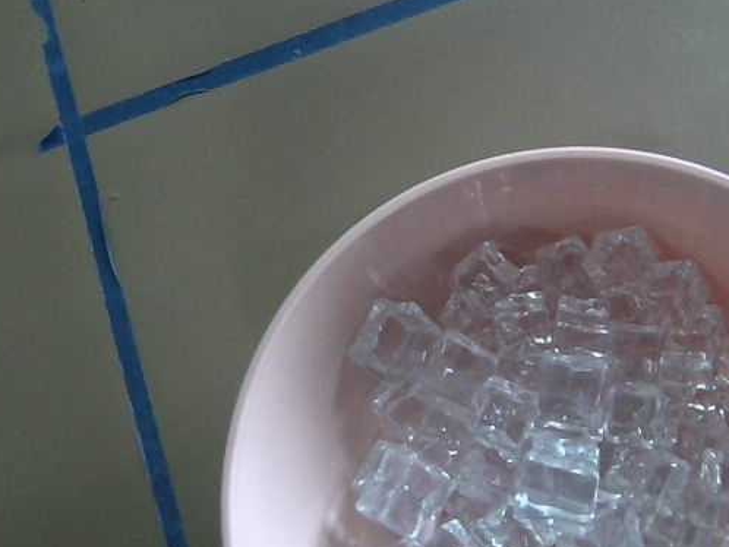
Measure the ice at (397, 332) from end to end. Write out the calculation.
Physical size: about 2.9 cm
Opposite edges: (377, 374), (413, 302)
Size in the image = sqrt((413 - 377)^2 + (374 - 302)^2) = 80 px
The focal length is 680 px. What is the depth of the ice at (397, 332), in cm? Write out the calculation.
Distance from the camera = focal length * physical size / size in the image = 680 * 2.9 / 80 = 24.6 cm
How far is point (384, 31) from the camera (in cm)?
30.1
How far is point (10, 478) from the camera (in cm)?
31.3
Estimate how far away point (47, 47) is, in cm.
32.3
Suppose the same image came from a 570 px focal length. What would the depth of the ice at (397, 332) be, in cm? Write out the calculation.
Distance from the camera = focal length * physical size / size in the image = 570 * 2.9 / 80 = 20.7 cm
